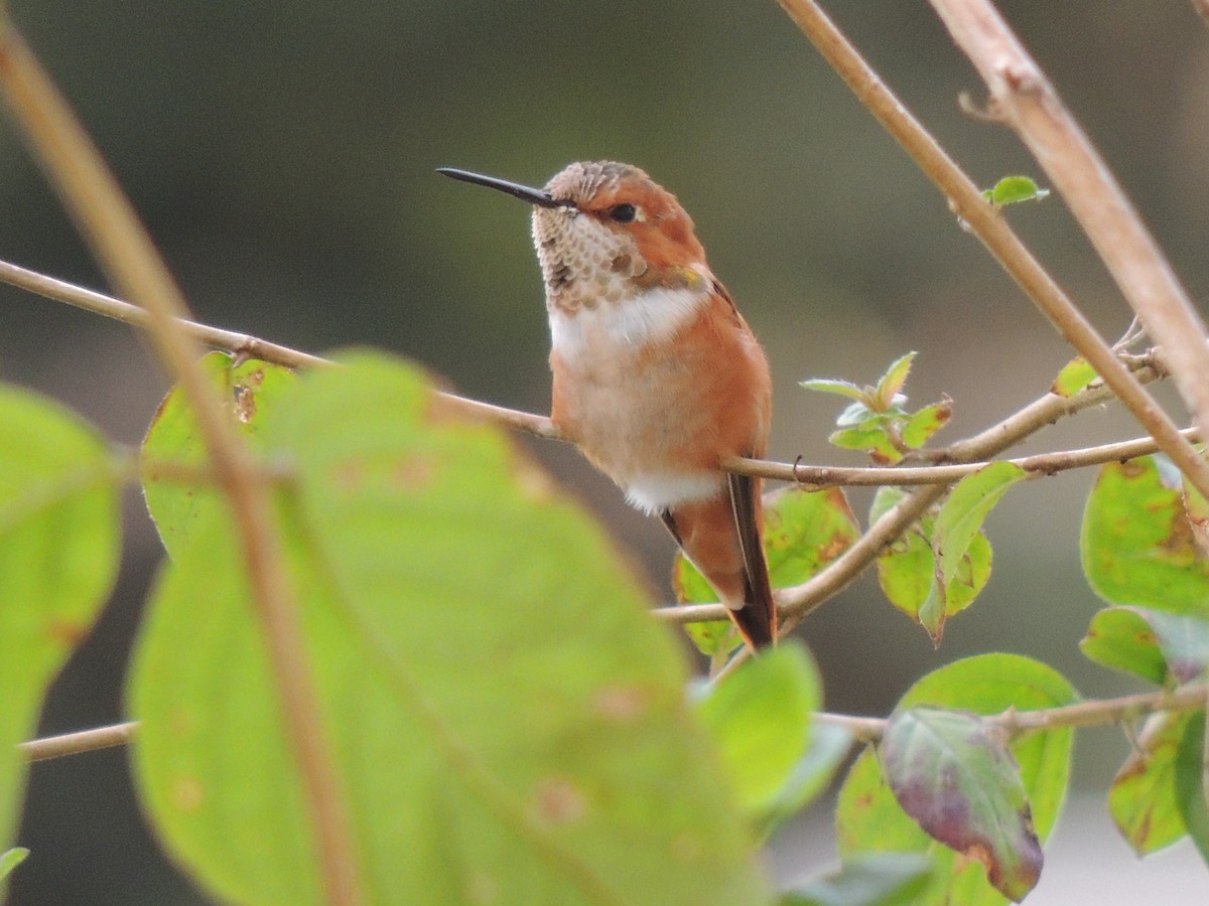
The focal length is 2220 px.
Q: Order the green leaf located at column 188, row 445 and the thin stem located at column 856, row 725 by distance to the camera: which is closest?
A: thin stem
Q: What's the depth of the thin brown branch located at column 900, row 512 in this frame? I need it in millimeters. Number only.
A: 291
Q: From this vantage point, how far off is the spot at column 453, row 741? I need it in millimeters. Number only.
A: 182
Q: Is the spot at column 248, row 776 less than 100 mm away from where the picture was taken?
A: No
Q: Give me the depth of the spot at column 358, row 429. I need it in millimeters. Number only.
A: 181
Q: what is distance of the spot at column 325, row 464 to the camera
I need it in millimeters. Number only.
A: 181
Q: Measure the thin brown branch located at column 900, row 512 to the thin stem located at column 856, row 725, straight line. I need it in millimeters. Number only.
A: 48
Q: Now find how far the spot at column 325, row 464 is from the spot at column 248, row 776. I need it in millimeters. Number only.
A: 27
